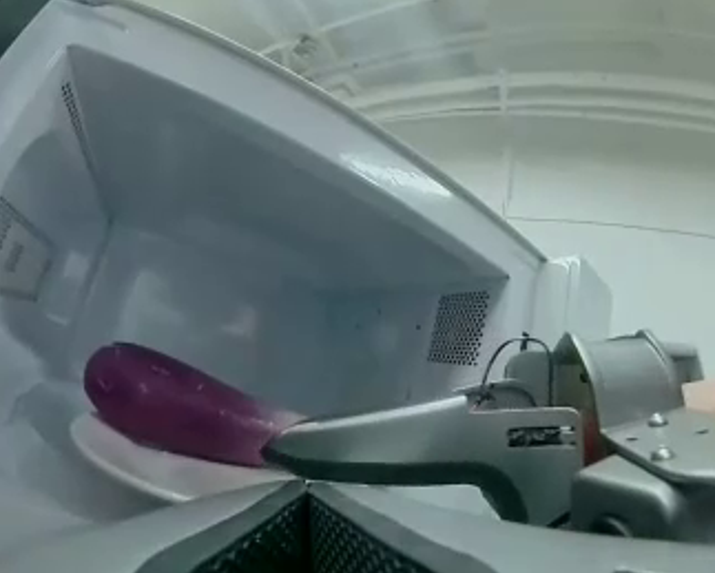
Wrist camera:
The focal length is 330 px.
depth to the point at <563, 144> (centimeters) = 221.5
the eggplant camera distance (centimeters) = 13.8
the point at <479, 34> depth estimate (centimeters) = 212.5
